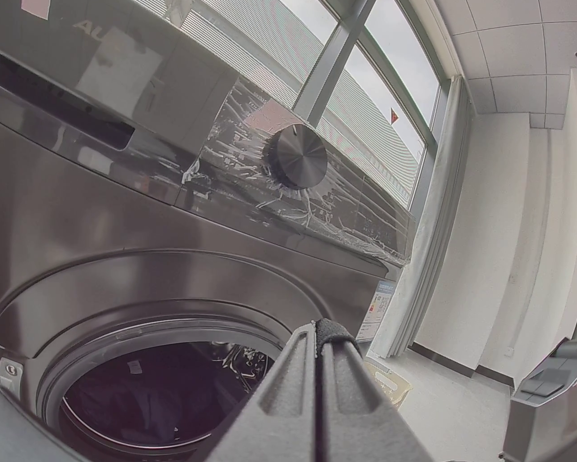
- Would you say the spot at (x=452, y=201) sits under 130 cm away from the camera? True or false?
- false
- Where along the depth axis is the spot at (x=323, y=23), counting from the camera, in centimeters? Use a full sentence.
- The camera sees the spot at (x=323, y=23) at a depth of 102.4 cm.
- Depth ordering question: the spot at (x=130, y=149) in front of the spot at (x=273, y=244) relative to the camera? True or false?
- true
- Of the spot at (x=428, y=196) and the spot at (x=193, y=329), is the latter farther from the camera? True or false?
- false
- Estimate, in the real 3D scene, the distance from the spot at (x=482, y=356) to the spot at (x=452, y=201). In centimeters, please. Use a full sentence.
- A straight line from the spot at (x=482, y=356) to the spot at (x=452, y=201) would be 158.7 cm long.
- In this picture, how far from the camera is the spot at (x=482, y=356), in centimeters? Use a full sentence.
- Along the camera's viewing axis, the spot at (x=482, y=356) is 166.0 cm out.
